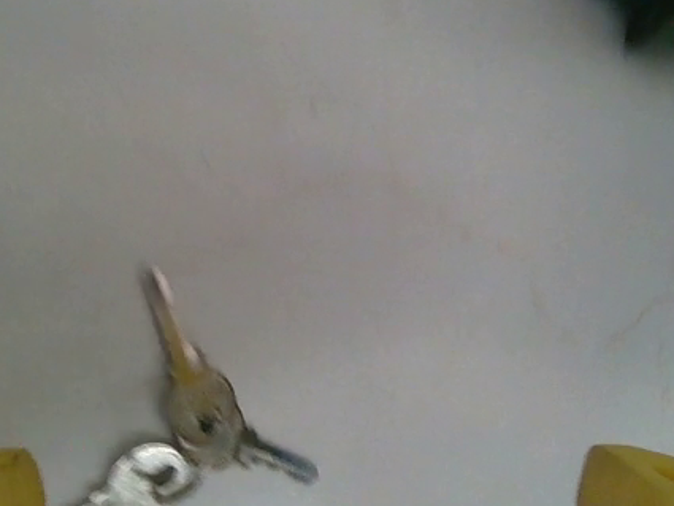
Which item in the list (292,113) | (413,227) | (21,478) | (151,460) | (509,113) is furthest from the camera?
(509,113)

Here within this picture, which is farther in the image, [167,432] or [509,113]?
[509,113]

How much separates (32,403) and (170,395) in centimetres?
2.7

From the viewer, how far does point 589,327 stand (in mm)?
217

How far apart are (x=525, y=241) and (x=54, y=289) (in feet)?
0.457

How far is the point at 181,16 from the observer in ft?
0.433

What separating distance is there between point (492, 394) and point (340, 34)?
112 millimetres

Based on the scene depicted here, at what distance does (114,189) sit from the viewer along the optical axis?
12.4 cm

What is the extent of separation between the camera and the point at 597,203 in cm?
21.9

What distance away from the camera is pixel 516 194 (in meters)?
0.195

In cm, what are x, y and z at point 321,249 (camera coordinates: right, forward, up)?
(-0.4, 15.3, 0.1)

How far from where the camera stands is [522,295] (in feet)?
0.646

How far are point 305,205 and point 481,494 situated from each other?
10.3cm

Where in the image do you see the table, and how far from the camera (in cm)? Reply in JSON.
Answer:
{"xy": [425, 184], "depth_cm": 17.3}

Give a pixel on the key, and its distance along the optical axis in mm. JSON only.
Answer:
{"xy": [195, 414], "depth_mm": 133}

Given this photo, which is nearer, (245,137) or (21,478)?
(21,478)

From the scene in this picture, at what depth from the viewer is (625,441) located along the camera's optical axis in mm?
230

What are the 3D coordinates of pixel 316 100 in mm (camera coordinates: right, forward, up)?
(-5, 152, 37)

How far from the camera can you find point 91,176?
12.1 cm
